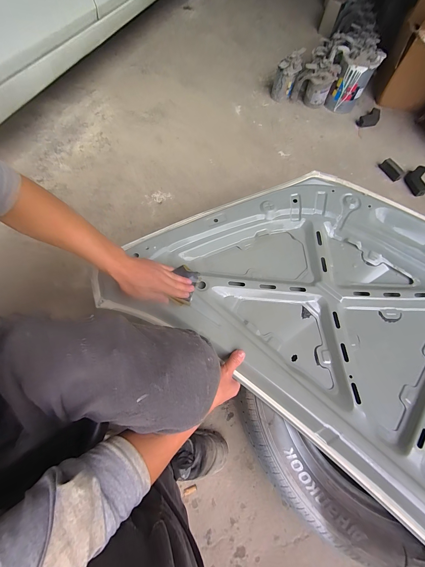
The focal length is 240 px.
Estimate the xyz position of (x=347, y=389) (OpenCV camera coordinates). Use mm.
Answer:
(274, 215, 484)

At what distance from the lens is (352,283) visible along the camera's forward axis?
590 mm

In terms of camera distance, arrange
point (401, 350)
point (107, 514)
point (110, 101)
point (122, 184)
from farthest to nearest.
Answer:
point (110, 101) > point (122, 184) > point (401, 350) > point (107, 514)

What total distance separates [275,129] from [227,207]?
32.47 inches

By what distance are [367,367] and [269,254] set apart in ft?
1.095

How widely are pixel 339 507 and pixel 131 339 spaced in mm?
459

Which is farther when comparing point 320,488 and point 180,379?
point 320,488

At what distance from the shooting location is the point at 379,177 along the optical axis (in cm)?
107.9

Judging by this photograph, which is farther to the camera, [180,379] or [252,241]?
[252,241]

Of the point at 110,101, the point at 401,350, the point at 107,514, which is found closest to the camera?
the point at 107,514

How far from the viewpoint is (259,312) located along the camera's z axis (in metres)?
0.549

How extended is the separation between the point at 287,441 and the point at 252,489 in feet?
0.815

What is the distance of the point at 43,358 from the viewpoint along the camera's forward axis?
297mm

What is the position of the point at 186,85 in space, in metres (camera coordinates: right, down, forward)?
(-0.142, -1.068, 1.289)

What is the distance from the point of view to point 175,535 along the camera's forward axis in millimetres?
264

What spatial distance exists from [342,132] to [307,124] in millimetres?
175

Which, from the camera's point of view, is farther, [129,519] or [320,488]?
[320,488]

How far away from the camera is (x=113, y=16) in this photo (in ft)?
3.411

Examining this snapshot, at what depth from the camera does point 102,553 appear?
0.762 ft

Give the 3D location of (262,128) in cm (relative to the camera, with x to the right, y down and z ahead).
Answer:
(24.5, -76.5, 117.7)

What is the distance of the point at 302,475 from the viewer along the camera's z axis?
0.427 m

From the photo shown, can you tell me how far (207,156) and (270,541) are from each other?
4.184 ft

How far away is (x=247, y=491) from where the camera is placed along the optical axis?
58.1 cm
